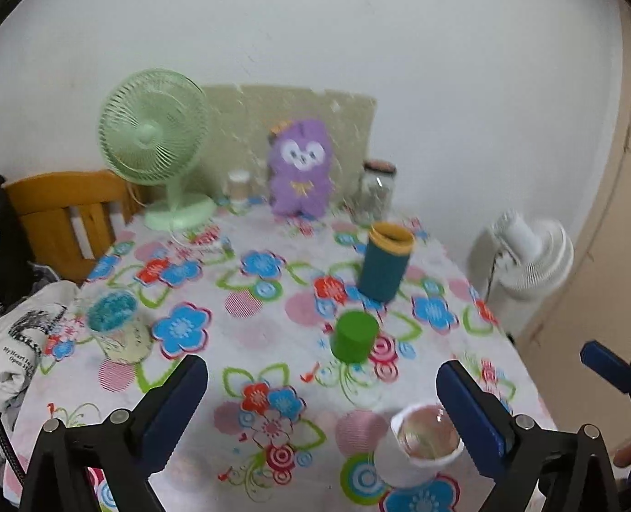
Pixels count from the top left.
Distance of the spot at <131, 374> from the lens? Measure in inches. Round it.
It's roughly 10 inches from the lens.

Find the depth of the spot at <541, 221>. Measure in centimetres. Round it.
I'd estimate 67 centimetres.

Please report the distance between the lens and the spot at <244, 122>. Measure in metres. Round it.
It's 0.59 metres away.

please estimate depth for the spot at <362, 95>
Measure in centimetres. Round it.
Depth: 58 centimetres.

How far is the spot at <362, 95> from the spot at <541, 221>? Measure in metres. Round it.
Somewhere around 0.66 metres.

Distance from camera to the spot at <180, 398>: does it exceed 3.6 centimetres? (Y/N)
Y.

